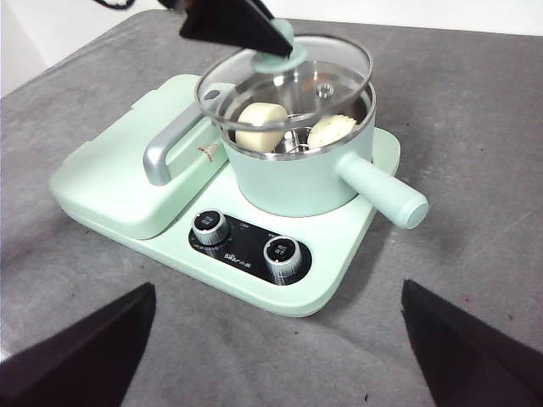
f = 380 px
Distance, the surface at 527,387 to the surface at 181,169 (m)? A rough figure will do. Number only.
0.38

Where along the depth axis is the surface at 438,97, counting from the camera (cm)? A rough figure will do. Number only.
57

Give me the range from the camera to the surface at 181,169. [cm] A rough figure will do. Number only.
41

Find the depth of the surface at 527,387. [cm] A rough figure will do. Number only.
7

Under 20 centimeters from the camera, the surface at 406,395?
no

